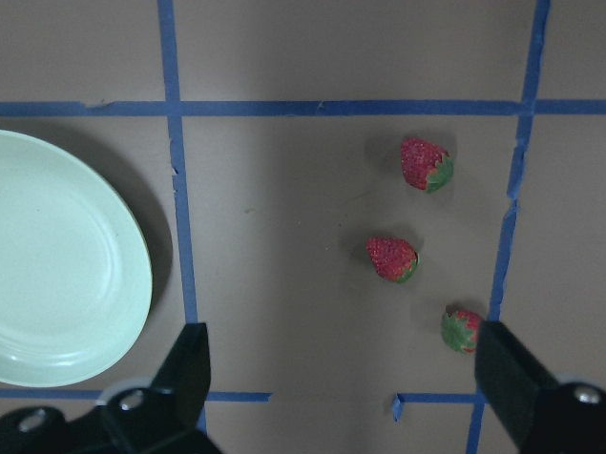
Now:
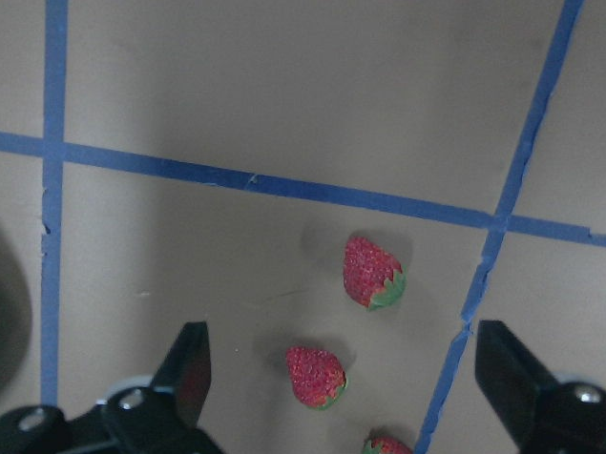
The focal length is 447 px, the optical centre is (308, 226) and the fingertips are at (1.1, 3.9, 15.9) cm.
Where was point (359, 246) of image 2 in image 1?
[411, 143]
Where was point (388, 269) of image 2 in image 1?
[436, 154]
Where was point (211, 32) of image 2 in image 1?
out of view
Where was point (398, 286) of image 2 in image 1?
[447, 167]
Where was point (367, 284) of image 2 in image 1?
[422, 167]
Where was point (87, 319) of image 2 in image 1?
[211, 238]
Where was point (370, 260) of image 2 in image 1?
[421, 150]
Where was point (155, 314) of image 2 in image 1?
[260, 227]
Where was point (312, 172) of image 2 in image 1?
[365, 91]
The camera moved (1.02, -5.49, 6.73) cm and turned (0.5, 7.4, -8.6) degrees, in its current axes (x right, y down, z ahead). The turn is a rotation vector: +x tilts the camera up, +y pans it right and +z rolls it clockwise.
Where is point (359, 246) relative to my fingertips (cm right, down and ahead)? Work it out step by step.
In image 1: (411, 143)
Lens distortion: small
Corrected for the turn = (411, 143) rotated by (-0.5, -7.4, 8.6) degrees = (362, 161)
Shift in y = 161 − 246 = -85 px
Pixels from centre = 161 − 226 = -65 px
Depth = (focal length × move down − pixels from centre × move ahead) ÷ shift = (447 × (-5.49) − (-65) × 6.73) ÷ (-85) = (-2454.03 − (-437.45)) ÷ (-85) = -2016.58 ÷ (-85) = 23.7 cm
Right of the camera = (x − centre x) × depth ÷ focal length = (359 − 308) × 23.7 ÷ 447 = 2.7 cm
Down from the camera = (y − centre y) × depth ÷ focal length = (246 − 226) × 23.7 ÷ 447 = 1.1 cm
Offset = (right, down, depth) − fingertips = (2.7, 1.1, 23.7) − (1.1, 3.9, 15.9) = (1.6, -2.8, 7.8) cm
Between the fingers? no
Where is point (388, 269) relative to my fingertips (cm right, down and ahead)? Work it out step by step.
In image 1: (436, 154)
Lens distortion: small
Corrected for the turn = (436, 154) rotated by (-0.5, -7.4, 8.6) degrees = (384, 175)
Shift in y = 175 − 269 = -94 px
Pixels from centre = 175 − 226 = -51 px
Depth = (focal length × move down − pixels from centre × move ahead) ÷ shift = (447 × (-5.49) − (-51) × 6.73) ÷ (-94) = (-2454.03 − (-343.23)) ÷ (-94) = -2110.8 ÷ (-94) = 22.5 cm
Right of the camera = (x − centre x) × depth ÷ focal length = (388 − 308) × 22.5 ÷ 447 = 4.0 cm
Down from the camera = (y − centre y) × depth ÷ focal length = (269 − 226) × 22.5 ÷ 447 = 2.2 cm
Offset = (right, down, depth) − fingertips = (4.0, 2.2, 22.5) − (1.1, 3.9, 15.9) = (2.9, -1.7, 6.6) cm
Between the fingers? no
